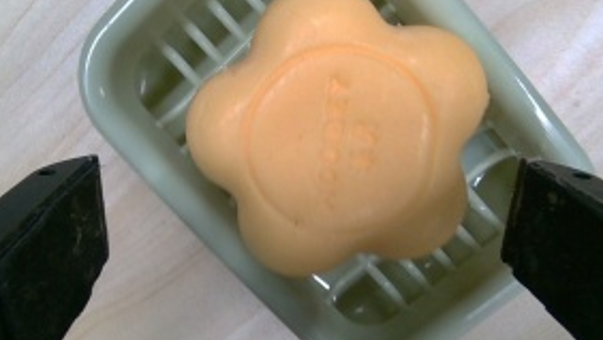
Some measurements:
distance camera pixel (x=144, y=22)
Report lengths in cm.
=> around 11.3 cm
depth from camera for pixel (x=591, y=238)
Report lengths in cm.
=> around 7.8 cm
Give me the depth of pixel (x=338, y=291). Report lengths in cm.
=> around 14.8 cm
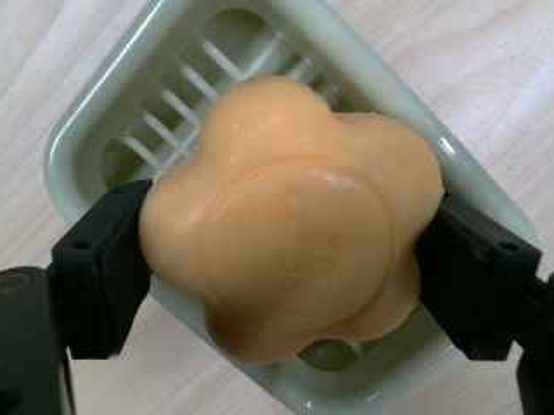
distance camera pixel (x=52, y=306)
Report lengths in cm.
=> around 6.2 cm
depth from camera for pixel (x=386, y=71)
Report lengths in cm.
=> around 9.8 cm
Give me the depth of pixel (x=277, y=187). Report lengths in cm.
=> around 7.0 cm
